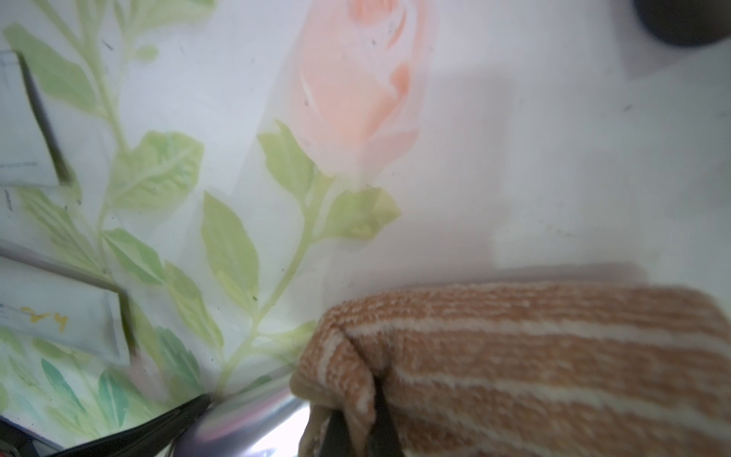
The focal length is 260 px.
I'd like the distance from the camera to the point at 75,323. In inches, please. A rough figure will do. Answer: 6 in
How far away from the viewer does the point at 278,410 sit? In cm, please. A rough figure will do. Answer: 11 cm
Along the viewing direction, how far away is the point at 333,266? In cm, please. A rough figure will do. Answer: 10 cm
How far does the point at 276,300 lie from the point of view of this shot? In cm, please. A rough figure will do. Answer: 11 cm
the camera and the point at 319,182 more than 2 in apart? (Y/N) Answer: Y
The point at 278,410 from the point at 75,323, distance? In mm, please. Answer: 131 mm
